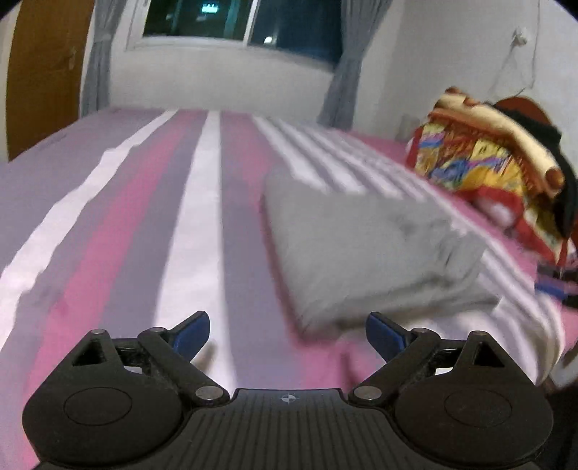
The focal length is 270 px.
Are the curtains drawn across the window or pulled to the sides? The curtains are pulled to the sides of the window.
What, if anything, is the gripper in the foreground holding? The gripper does not appear to be holding anything.
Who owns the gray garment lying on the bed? The photo cannot show who owns the gray garment.
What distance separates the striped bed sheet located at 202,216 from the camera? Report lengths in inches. 13.1
